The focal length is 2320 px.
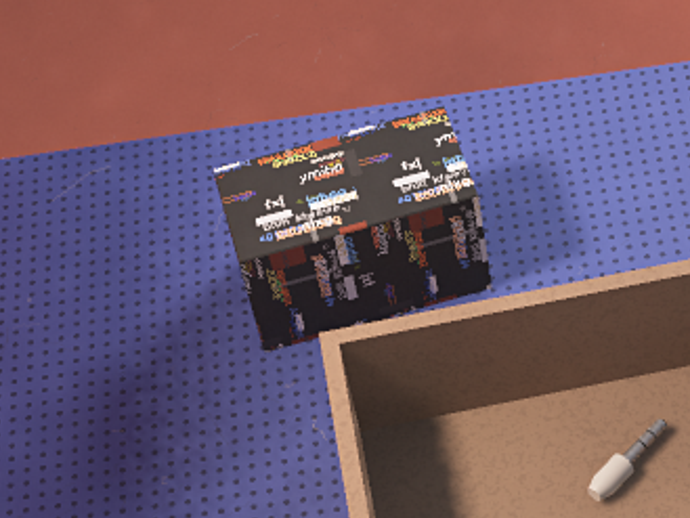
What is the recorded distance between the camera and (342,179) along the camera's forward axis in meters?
1.150

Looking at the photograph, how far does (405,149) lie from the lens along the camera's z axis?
115.6 cm

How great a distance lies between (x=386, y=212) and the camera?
113.2 cm

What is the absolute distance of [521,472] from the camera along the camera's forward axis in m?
1.110

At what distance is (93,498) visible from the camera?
3.742 feet

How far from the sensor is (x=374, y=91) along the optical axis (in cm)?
214.6

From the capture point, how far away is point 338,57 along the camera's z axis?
2180 millimetres
